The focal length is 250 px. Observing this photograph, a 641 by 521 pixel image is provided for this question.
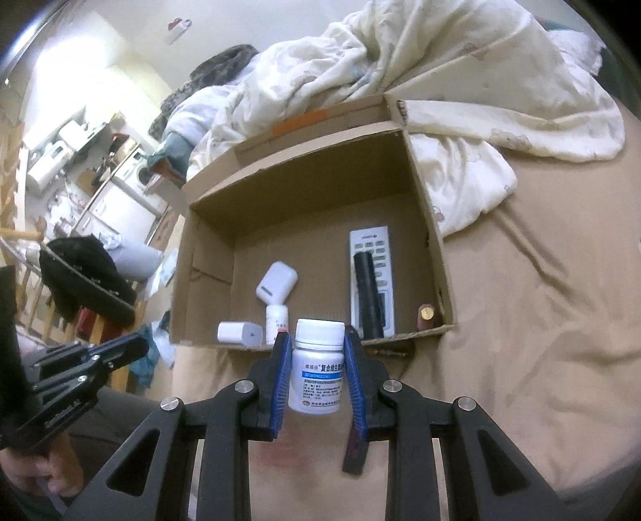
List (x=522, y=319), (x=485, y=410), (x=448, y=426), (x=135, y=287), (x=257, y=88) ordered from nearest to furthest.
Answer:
(x=448, y=426)
(x=485, y=410)
(x=522, y=319)
(x=257, y=88)
(x=135, y=287)

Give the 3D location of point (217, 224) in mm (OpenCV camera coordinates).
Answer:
(-150, -80, 339)

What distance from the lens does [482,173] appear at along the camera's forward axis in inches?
9.22

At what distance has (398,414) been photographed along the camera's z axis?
63 millimetres

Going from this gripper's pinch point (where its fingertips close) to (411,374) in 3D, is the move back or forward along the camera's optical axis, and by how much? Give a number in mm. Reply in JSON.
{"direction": "forward", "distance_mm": 80}

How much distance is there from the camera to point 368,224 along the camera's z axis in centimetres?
29.5

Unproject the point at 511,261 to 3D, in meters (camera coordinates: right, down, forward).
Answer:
(0.211, -0.018, 0.208)

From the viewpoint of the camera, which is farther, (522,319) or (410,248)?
(410,248)

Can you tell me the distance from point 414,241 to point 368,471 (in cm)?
24.7

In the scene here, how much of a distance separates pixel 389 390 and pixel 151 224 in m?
3.085

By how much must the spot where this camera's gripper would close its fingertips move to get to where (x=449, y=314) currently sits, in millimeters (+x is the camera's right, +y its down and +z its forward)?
(88, -12, 21)

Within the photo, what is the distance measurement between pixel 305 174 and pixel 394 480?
0.899 feet

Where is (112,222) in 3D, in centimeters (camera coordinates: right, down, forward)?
(-214.2, -57.7, 185.6)

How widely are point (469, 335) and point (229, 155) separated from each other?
1.515 feet

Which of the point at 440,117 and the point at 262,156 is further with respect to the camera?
the point at 262,156

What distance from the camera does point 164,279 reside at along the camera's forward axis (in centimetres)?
155.4

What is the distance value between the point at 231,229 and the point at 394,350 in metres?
0.287

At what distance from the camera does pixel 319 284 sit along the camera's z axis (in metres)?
0.298

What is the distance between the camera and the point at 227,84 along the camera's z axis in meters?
0.646

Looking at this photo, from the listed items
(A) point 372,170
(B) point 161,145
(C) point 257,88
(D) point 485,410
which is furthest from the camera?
(B) point 161,145

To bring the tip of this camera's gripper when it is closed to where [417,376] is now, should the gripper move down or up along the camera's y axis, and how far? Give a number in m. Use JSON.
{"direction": "down", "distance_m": 0.056}

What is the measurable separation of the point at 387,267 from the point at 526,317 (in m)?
0.159

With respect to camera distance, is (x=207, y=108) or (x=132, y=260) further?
(x=132, y=260)

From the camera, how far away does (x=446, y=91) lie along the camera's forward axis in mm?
279

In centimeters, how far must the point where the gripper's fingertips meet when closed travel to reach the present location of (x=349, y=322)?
13.9

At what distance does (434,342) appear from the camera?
8.40 inches

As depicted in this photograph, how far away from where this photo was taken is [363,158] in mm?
235
